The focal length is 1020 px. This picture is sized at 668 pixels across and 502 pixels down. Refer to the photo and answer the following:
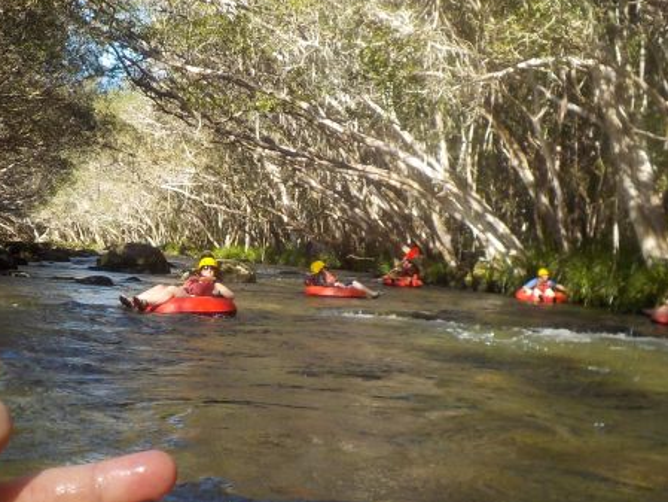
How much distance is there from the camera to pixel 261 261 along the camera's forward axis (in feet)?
136

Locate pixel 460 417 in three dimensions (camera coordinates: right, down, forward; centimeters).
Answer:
(88, 118, 740)

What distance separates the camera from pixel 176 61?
21.0 m

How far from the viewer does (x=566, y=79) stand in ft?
62.9

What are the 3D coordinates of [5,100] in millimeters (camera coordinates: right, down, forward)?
(-7144, -3282, 21714)

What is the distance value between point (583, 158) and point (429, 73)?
8.76 metres

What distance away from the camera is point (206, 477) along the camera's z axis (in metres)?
5.10

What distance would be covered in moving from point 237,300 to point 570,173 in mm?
8957

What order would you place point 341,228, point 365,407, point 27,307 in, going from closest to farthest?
point 365,407, point 27,307, point 341,228

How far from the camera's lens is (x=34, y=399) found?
6.95m

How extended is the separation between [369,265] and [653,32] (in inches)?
692

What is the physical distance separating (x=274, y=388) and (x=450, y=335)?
502 centimetres

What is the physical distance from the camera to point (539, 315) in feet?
54.3

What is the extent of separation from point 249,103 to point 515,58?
844 cm

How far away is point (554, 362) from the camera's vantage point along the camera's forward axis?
1076 centimetres

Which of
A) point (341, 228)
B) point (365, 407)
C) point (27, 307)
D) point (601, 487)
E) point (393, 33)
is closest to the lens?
point (601, 487)

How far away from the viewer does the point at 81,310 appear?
1394cm

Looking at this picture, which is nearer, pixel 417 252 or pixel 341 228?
pixel 417 252

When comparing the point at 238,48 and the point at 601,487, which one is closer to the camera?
the point at 601,487

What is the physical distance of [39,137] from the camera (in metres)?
24.5

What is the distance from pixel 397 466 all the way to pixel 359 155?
20.0m

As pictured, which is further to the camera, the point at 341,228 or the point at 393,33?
the point at 341,228

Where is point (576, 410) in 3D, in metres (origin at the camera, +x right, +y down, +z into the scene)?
(1.81, 1.20, 7.96)
